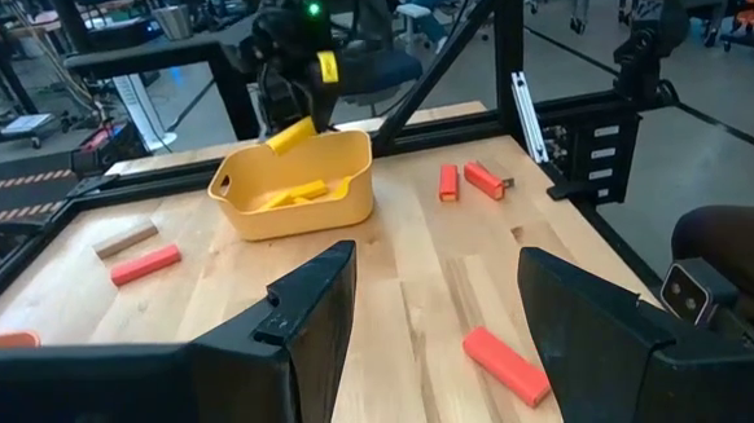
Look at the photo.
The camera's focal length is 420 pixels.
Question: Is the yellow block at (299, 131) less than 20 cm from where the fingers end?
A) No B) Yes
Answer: A

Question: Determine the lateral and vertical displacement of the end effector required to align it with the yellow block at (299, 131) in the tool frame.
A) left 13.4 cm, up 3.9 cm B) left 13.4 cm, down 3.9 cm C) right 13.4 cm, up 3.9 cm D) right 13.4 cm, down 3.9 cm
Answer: B

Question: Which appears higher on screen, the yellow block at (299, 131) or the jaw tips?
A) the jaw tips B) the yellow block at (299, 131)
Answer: B

